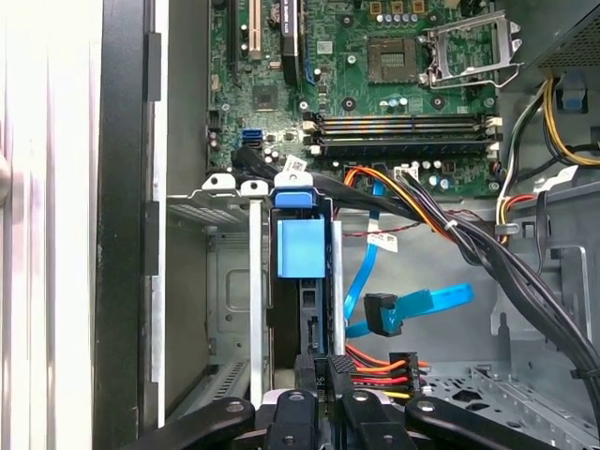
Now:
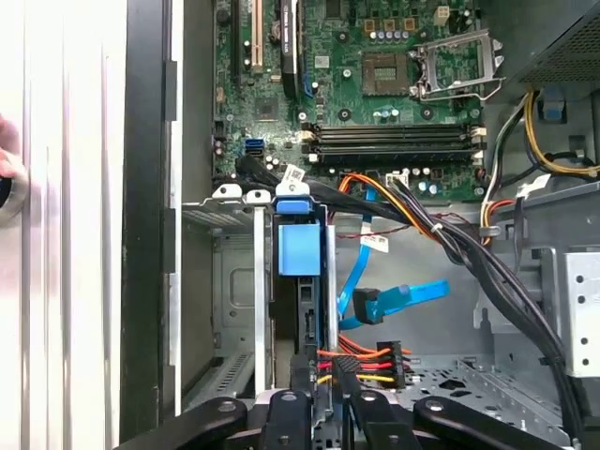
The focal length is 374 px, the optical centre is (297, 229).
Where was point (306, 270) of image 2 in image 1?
[308, 271]
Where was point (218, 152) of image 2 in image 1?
[213, 144]
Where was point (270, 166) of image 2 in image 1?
[269, 159]
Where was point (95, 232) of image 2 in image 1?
[81, 230]
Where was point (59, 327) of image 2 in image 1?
[43, 332]
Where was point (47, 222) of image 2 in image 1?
[30, 219]
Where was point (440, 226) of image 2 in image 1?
[454, 223]
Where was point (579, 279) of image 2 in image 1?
out of view
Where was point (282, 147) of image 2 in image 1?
[282, 139]
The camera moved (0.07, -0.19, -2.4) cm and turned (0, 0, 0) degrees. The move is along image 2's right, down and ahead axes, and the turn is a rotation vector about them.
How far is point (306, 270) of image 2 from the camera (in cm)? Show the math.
Same point in image 1: (308, 271)
Lens distortion: small
Corrected for the turn = (308, 271) rotated by (0, 0, 0) degrees = (308, 271)
Parallax in x = 308 - 306 = 2 px, too small to triangulate
Depth by eye: about 19.0 cm
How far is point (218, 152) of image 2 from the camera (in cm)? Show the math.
Same point in image 1: (213, 144)
Lens distortion: small
Corrected for the turn = (213, 144) rotated by (0, 0, 0) degrees = (213, 144)
Parallax in y = 144 - 152 = -8 px, too small to triangulate
Depth by eye: about 32.9 cm
